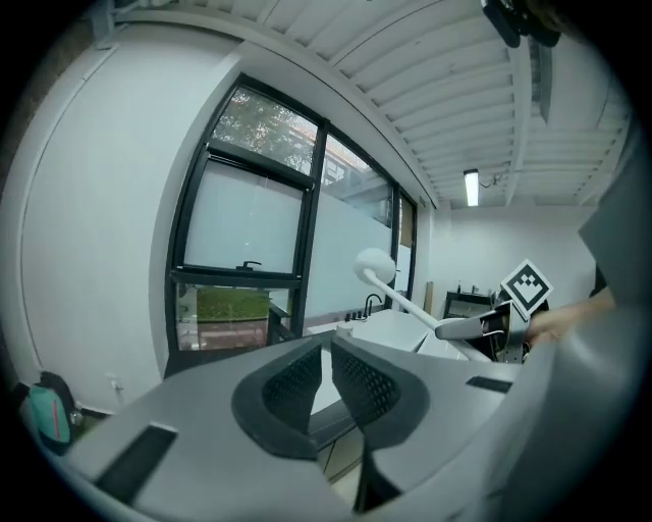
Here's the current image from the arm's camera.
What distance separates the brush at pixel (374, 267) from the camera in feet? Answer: about 1.3 feet
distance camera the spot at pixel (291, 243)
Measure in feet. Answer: about 4.7 feet
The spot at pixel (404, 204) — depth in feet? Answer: about 10.1 feet
